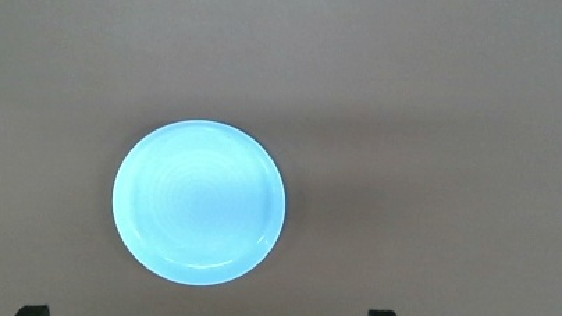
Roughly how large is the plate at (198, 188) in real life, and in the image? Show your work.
Real size: about 18.6 cm
Edges: (113, 202), (284, 202)
Size in the image = 284 - 113 = 171 px
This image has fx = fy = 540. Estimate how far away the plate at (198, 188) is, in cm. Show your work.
Distance = focal length * real size / size in the image = 540 * 18.6 / 171 = 58.7 cm
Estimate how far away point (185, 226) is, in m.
0.596
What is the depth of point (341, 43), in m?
0.566
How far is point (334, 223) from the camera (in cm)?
59.8
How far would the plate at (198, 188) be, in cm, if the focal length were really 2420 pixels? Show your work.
Distance = focal length * real size / size in the image = 2420 * 18.6 / 171 = 263.2 cm
